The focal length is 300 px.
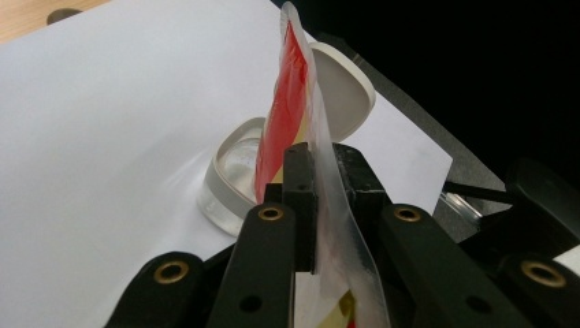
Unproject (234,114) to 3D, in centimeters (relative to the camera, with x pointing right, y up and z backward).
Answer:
(-6.8, 6.2, -36.5)

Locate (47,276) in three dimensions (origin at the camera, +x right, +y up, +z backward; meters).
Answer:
(-0.194, -0.090, -0.235)

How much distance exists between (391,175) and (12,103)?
0.434 meters

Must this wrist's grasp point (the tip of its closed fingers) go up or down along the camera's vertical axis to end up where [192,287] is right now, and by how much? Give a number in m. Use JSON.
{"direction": "down", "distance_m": 0.022}

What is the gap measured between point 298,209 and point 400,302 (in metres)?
0.034

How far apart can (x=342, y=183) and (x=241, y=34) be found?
1.288 ft

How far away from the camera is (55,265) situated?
24.0cm

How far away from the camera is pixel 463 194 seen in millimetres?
1284

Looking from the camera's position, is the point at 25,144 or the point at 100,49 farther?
the point at 100,49

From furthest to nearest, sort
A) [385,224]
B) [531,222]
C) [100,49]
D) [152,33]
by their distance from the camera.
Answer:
[531,222] → [152,33] → [100,49] → [385,224]

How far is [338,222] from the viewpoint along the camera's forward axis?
82 mm

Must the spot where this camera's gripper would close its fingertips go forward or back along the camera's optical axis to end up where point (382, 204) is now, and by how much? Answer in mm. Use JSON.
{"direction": "back", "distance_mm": 28}

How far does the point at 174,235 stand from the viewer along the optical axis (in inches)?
11.17

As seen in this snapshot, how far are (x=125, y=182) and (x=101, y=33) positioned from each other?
18.7 cm

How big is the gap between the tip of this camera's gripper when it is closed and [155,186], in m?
0.234

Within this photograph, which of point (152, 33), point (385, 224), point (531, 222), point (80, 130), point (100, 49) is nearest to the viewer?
point (385, 224)

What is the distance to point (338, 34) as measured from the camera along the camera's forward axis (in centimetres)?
117.8

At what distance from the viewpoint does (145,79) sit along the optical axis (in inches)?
13.32

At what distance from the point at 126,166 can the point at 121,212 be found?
4.7cm

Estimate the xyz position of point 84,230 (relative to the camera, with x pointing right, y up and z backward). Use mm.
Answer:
(-180, -58, -258)

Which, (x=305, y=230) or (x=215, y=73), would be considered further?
(x=215, y=73)

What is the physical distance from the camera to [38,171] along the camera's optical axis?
10.32 inches

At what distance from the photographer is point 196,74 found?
367 millimetres

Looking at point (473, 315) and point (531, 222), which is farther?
point (531, 222)

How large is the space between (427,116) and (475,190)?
1.237ft

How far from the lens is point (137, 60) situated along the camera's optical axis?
1.130ft

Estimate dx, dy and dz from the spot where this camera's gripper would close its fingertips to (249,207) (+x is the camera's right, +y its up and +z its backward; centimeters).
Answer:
(-4.0, -3.0, -10.9)
